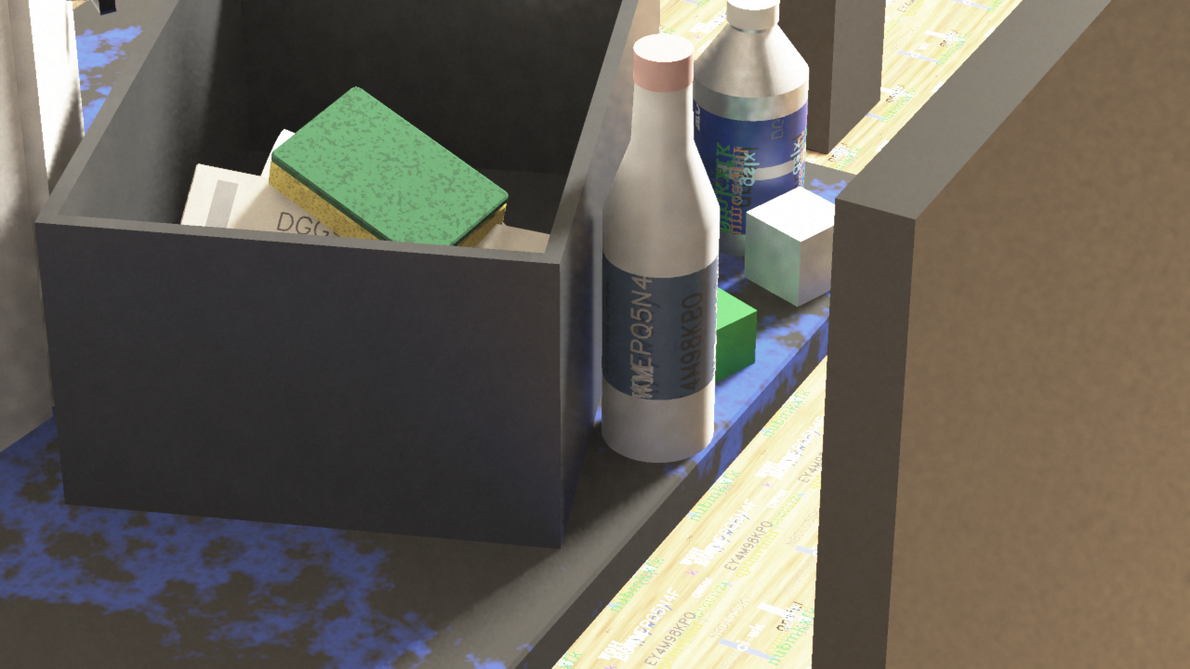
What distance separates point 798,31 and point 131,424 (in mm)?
2027

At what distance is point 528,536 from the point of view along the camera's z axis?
1.609 m

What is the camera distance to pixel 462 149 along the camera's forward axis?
1925 millimetres

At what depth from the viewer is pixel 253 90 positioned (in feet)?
6.313

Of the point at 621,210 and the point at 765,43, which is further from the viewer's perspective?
the point at 765,43

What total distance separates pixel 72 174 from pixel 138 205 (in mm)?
114

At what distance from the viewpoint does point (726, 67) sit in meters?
1.797

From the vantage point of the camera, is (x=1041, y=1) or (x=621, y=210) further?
(x=621, y=210)

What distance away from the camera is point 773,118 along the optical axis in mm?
1803

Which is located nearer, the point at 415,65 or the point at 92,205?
the point at 92,205

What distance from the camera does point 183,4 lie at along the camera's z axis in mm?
1761

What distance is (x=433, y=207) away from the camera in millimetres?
1646

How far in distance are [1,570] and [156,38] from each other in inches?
12.16

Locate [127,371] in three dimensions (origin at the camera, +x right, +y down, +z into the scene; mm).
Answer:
(-234, 18, 1590)

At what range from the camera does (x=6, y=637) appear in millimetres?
1548

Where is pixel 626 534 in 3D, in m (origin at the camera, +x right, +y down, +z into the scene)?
(0.016, 0.102, 1.621)

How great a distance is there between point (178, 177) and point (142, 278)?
0.763 feet
